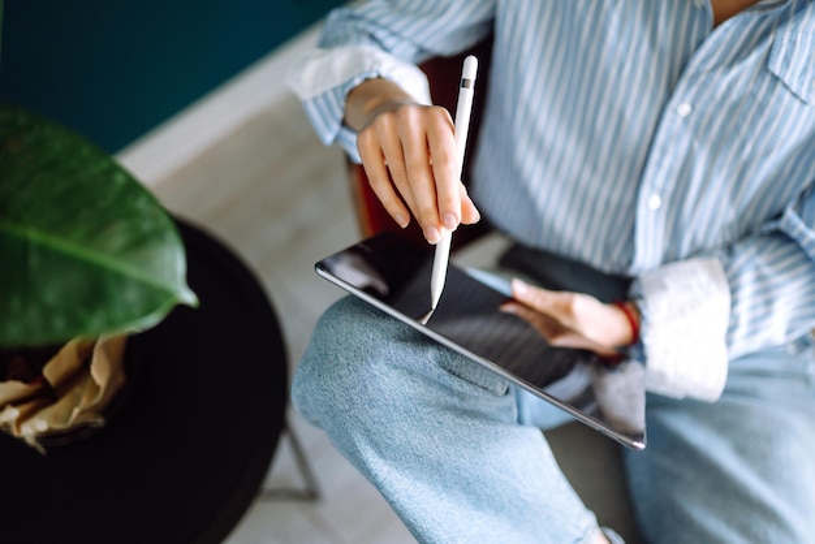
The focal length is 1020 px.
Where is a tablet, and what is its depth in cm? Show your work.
Position in the image: (492, 332)
Edges: (339, 251), (643, 421)
Size in the image = sqrt((643 - 339)**2 + (421 - 251)**2) = 348 px
Actual size ~ 24.7 cm
Depth = focal length * actual size / size in the image = 1020 * 24.7 / 348 = 72.4 cm
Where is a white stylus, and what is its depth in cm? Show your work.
Position in the image: (461, 146)
Edges: (432, 307), (471, 55)
Size in the image = sqrt((471 - 432)**2 + (307 - 55)**2) = 255 px
Actual size ~ 15.7 cm
Depth = focal length * actual size / size in the image = 1020 * 15.7 / 255 = 62.8 cm
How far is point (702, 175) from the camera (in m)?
0.801
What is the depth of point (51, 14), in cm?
108.4
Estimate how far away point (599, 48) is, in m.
0.795
